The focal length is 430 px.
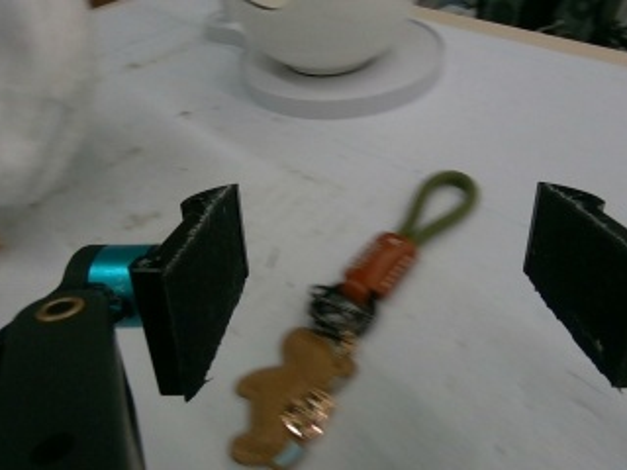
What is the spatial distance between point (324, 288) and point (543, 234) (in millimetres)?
111

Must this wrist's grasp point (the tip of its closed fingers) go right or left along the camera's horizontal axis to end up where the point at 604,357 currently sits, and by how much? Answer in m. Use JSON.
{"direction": "right", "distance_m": 0.038}

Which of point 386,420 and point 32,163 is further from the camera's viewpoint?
point 32,163

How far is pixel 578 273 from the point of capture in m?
0.086

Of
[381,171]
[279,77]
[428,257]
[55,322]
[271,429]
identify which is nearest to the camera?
[55,322]

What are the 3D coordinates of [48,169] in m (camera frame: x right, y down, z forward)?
(-0.126, -0.031, 0.215)

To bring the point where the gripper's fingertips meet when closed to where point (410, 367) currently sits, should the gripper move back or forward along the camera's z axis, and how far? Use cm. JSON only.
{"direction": "forward", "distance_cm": 5.6}

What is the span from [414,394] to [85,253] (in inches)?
4.85

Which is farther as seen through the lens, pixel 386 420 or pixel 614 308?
pixel 386 420

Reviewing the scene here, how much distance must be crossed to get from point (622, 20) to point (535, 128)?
190.8 centimetres

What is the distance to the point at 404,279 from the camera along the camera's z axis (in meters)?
0.198

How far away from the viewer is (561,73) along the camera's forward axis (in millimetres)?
306

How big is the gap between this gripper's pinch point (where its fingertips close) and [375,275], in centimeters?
7.6

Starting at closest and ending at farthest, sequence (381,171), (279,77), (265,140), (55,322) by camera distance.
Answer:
(55,322) → (381,171) → (265,140) → (279,77)

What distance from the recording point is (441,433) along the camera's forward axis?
0.148 meters

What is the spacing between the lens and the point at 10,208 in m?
0.277

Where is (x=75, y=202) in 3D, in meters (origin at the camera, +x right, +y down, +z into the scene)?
(-0.144, -0.020, 0.273)

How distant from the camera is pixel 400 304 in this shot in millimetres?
188

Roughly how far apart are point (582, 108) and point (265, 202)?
22.1 cm

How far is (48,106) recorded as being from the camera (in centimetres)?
20.1

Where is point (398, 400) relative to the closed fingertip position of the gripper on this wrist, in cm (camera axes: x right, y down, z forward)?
(1.3, 5.6, 4.8)

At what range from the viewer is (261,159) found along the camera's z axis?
0.279 m

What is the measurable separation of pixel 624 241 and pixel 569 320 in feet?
0.077

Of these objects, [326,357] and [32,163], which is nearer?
[326,357]

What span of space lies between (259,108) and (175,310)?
271mm

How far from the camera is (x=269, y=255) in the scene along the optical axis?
21.9 centimetres

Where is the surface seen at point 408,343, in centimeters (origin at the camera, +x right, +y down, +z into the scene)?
(4.0, 4.5, 17.4)
